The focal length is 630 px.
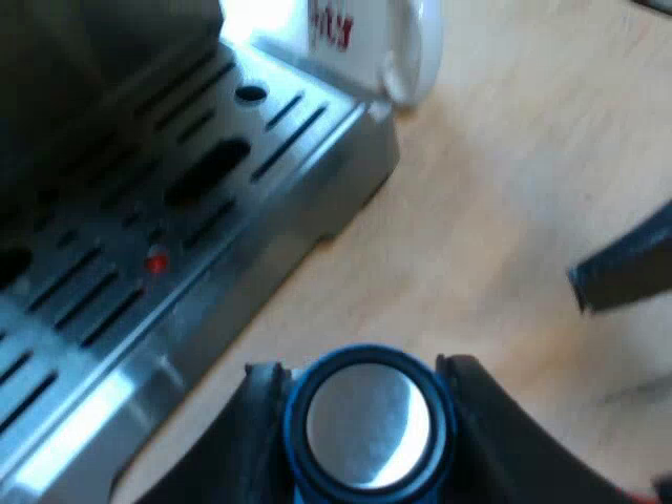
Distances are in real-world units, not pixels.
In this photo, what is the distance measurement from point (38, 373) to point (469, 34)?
0.388 metres

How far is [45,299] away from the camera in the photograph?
27.4 cm

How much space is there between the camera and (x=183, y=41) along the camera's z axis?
1.231ft

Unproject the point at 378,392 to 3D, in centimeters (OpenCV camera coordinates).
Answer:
(0.5, 1.8, 9.2)

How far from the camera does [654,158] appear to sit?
417 millimetres

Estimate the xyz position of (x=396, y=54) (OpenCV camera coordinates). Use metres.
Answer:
(0.033, -0.138, 0.412)

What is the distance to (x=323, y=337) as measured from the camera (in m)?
0.332

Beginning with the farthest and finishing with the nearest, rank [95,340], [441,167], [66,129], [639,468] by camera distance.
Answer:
[441,167] → [66,129] → [639,468] → [95,340]

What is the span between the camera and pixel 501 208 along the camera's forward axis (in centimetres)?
38.8

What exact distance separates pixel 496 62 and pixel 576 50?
6.4 cm

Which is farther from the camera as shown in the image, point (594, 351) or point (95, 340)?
point (594, 351)

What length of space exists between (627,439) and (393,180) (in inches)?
7.71

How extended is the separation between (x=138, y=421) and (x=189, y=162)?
131mm

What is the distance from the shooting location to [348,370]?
94mm

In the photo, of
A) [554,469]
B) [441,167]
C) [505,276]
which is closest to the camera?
[554,469]

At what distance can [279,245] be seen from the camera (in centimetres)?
31.2

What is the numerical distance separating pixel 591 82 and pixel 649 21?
9.9 centimetres

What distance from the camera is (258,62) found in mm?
372

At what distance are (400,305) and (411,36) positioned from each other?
16.4 centimetres

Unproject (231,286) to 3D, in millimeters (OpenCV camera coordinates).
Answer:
(-52, 8, 291)

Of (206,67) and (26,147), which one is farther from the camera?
(206,67)

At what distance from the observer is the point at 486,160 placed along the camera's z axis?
41.2 centimetres

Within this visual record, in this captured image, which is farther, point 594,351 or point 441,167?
point 441,167
